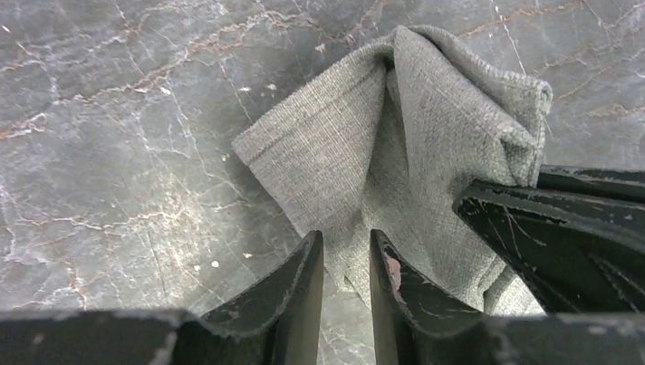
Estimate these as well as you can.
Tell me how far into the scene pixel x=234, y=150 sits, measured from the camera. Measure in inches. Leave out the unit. 6.4
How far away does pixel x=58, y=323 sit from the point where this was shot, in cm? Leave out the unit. 3.5
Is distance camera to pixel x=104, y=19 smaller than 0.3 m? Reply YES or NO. YES.
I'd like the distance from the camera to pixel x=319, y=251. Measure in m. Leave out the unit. 0.126
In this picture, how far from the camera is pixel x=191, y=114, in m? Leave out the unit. 0.159
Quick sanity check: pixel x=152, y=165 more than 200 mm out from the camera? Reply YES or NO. NO.
